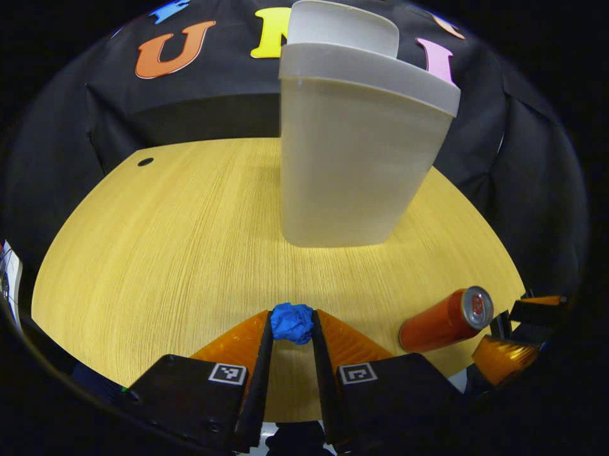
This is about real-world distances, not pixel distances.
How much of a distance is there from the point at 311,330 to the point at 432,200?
423 mm

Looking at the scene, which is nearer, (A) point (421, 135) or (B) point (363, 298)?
(A) point (421, 135)

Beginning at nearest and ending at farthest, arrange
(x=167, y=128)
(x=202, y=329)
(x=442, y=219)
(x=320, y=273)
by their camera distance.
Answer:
1. (x=202, y=329)
2. (x=320, y=273)
3. (x=442, y=219)
4. (x=167, y=128)

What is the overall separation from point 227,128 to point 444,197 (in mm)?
659

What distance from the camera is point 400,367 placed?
0.183 feet

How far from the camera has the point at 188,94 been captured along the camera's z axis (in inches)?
16.33

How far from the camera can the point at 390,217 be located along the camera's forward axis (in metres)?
0.238

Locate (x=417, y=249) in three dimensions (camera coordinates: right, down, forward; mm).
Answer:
(177, 37, 282)

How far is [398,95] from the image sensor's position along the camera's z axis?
0.116 metres

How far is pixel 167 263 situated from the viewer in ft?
0.714

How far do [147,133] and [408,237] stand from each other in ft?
2.735

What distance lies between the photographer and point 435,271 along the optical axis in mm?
254

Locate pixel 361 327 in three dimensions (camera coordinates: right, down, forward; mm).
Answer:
(64, 123, 191)

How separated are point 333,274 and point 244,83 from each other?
61.2 centimetres

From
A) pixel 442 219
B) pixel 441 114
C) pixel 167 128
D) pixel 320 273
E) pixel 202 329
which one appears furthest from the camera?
pixel 167 128

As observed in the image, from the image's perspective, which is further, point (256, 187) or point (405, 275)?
point (256, 187)

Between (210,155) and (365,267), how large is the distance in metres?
0.457

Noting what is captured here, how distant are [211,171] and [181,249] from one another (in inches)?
9.05

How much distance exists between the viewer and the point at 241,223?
0.285 metres

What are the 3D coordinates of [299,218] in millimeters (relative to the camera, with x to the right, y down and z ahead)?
(-5, -12, 225)

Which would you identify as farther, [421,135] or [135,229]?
[135,229]

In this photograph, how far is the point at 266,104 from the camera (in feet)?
1.625

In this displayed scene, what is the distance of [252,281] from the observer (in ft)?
0.723
